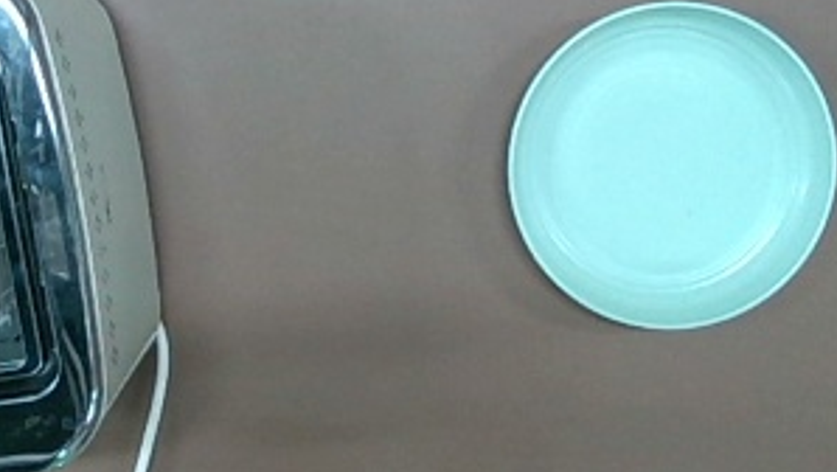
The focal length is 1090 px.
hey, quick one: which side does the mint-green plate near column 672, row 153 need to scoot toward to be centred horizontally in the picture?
Left
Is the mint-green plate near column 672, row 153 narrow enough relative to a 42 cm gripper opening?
Yes
